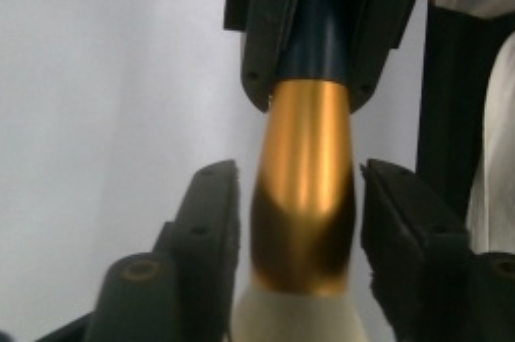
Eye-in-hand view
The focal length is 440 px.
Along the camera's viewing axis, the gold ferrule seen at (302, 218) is 8cm out.
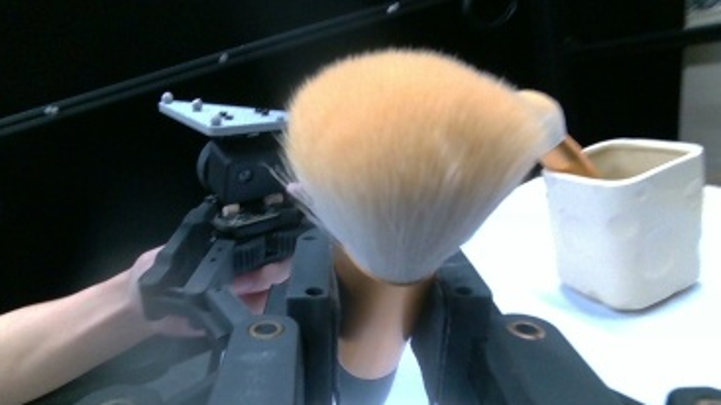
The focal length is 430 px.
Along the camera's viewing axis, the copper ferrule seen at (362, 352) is 10cm out.
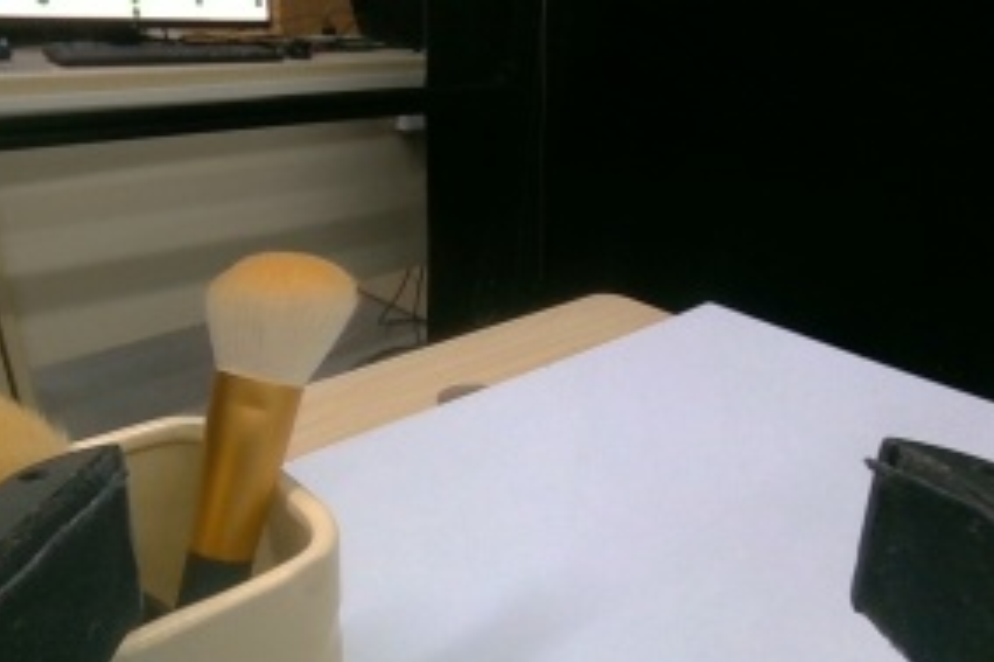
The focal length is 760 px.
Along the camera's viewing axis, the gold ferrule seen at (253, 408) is 18cm out.
